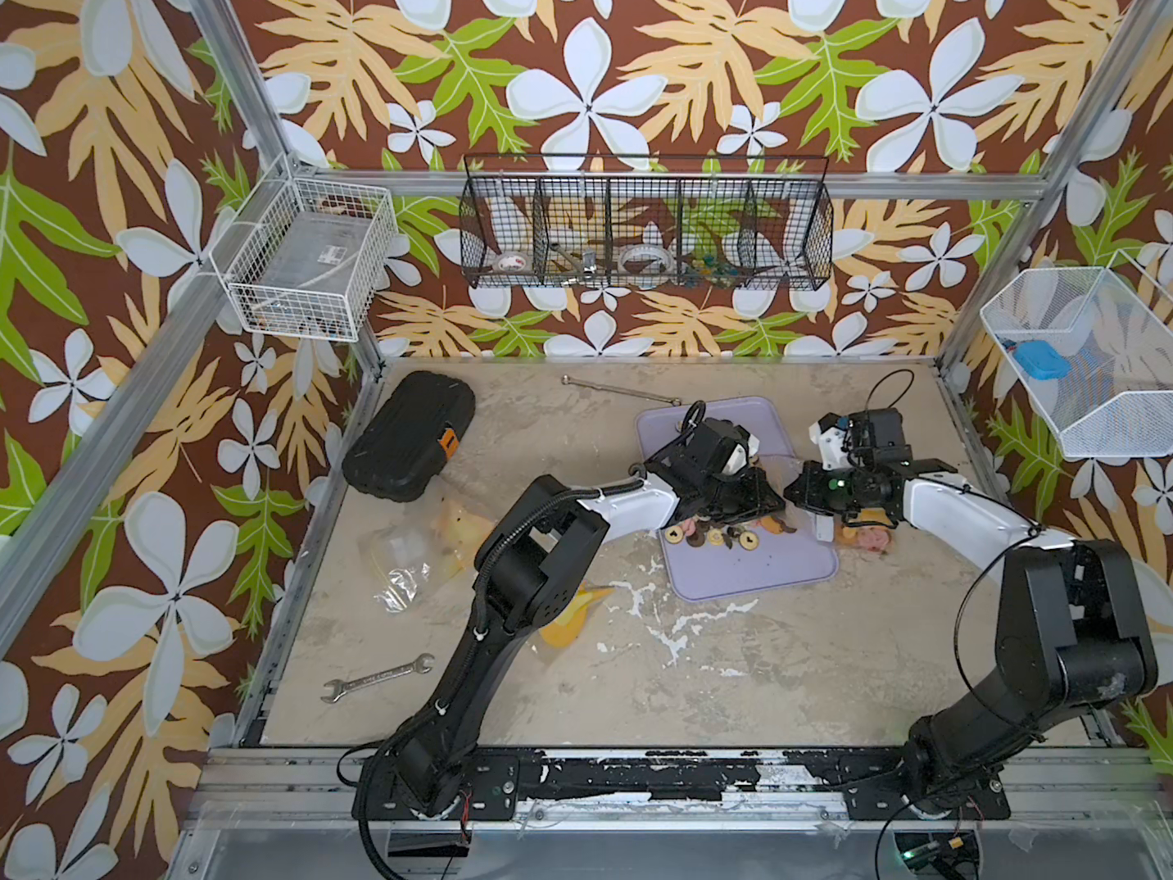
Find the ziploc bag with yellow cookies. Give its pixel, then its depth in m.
(398, 562), 0.953 m
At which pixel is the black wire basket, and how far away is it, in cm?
(731, 222), 98.8 cm
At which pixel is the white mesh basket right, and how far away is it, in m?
(1143, 376), 0.786 m
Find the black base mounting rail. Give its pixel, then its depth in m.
(873, 783), 0.755 m
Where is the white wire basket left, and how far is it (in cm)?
(305, 258), 87.0 cm
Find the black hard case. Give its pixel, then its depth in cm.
(416, 429), 103.8 cm
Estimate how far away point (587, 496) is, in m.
0.622
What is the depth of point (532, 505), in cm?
60.8
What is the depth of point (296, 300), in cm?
77.6
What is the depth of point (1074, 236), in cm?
91.9
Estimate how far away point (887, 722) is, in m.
0.813
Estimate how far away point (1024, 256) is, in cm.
103.2
